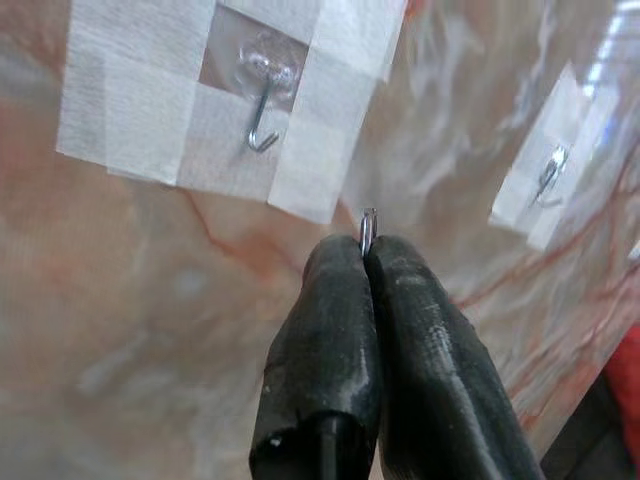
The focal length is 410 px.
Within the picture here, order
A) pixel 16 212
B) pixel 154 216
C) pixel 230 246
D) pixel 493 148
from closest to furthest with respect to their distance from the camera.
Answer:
pixel 16 212, pixel 154 216, pixel 230 246, pixel 493 148

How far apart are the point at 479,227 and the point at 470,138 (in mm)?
64

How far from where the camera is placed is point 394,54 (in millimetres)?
153

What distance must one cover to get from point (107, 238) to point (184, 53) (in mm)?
61

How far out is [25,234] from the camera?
4.44 inches

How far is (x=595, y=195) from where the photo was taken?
32.1cm

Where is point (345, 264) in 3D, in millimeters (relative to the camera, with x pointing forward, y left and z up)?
(75, -5, -6)

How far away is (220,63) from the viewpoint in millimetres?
121

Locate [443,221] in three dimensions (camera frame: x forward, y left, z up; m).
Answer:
(0.221, -0.068, 0.006)

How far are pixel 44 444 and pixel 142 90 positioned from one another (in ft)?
0.44

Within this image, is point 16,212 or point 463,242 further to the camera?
point 463,242

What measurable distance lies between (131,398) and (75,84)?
118mm

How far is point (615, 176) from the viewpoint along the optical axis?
0.33 metres

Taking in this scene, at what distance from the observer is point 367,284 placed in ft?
0.24

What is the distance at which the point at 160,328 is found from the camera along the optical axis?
0.498 feet

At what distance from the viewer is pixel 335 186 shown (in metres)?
0.17

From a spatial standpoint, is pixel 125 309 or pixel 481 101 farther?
pixel 481 101
